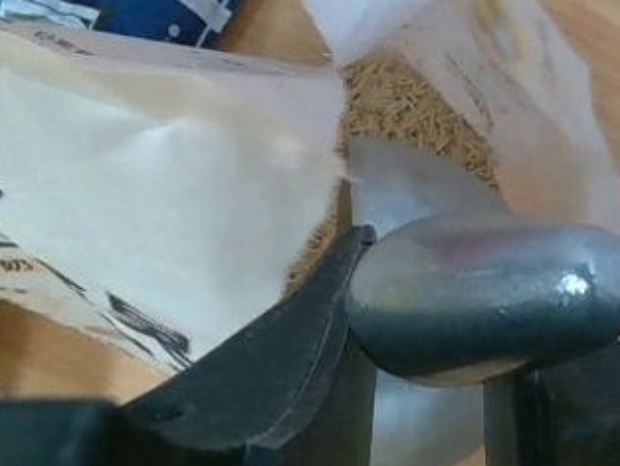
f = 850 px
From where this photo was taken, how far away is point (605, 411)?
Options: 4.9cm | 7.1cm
7.1cm
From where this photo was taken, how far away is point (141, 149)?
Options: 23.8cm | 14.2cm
14.2cm
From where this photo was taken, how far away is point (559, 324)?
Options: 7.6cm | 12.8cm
7.6cm
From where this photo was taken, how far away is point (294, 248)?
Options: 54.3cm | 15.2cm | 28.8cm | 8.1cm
15.2cm
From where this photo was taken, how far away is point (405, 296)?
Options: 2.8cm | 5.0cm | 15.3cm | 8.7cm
8.7cm
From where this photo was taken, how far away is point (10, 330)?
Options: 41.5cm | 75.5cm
41.5cm
